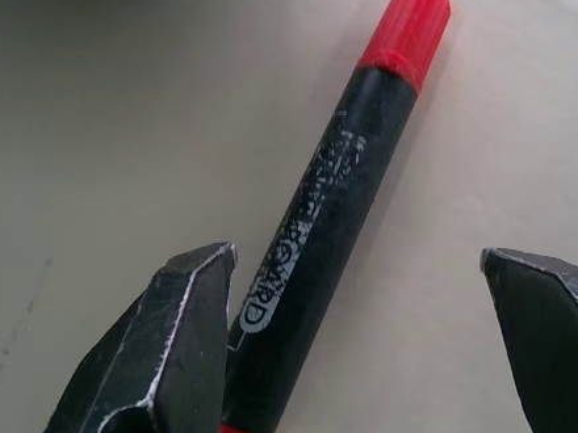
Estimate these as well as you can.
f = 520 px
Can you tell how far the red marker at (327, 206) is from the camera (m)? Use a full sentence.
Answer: The photo places the red marker at (327, 206) at a depth of 0.13 meters.
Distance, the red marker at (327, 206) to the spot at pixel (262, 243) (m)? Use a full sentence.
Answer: A straight line from the red marker at (327, 206) to the spot at pixel (262, 243) would be 0.02 meters long.
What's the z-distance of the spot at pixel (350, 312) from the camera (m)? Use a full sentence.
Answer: The spot at pixel (350, 312) has a depth from the camera of 0.13 meters.
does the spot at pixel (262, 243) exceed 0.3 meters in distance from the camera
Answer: no
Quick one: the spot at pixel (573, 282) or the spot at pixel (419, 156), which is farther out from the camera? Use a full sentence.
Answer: Looking at the spot at pixel (419, 156) and the spot at pixel (573, 282), the one further back is the spot at pixel (419, 156).
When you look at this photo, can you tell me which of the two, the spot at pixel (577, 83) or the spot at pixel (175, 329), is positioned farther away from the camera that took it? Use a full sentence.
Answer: Of the spot at pixel (577, 83) and the spot at pixel (175, 329), the more remote from the camera is the spot at pixel (577, 83).
